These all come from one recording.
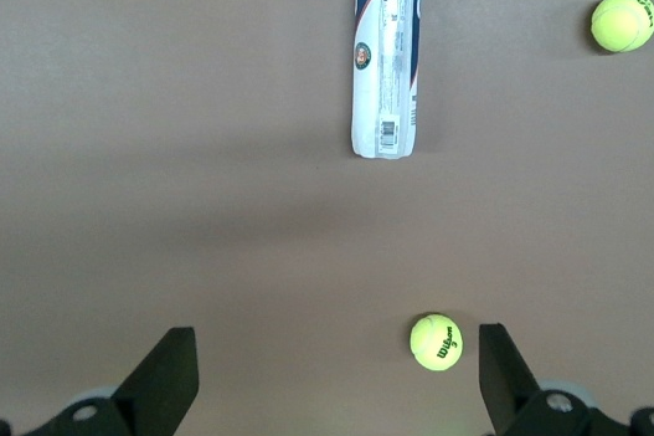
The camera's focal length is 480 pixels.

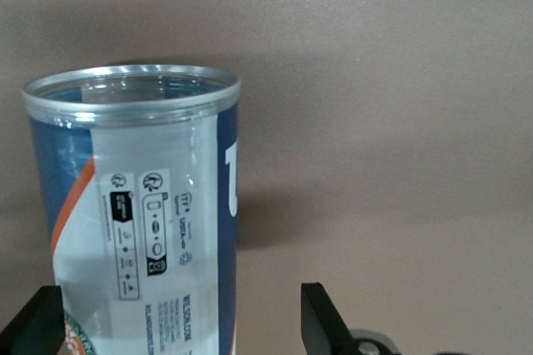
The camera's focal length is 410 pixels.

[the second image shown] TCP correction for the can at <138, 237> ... 12 millimeters to the left, 35 millimeters up
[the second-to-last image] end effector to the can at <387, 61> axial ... 379 millimeters
